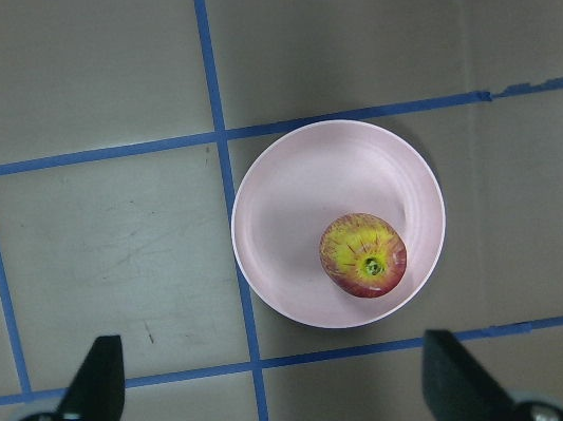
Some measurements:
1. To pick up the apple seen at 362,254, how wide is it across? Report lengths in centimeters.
7.4 cm
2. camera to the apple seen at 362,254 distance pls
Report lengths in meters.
0.412 m
